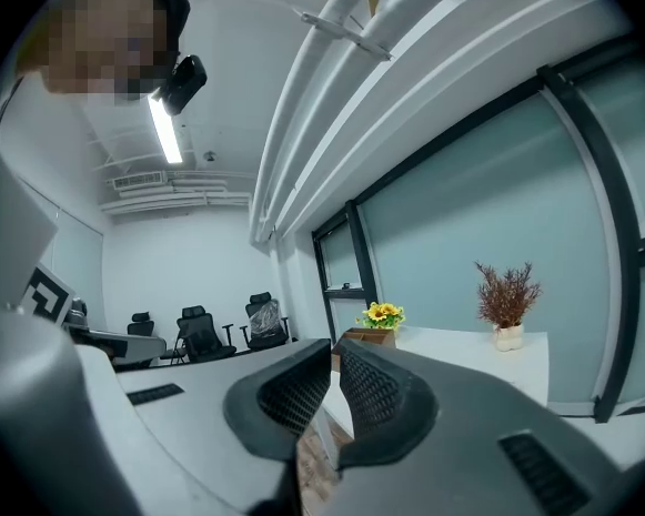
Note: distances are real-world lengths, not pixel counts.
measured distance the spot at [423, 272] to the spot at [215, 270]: 2.93 meters
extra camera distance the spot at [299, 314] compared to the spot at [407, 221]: 1.42 meters
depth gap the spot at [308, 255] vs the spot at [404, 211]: 1.17 meters
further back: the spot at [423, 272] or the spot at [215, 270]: The spot at [215, 270]
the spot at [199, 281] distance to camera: 2.44 meters
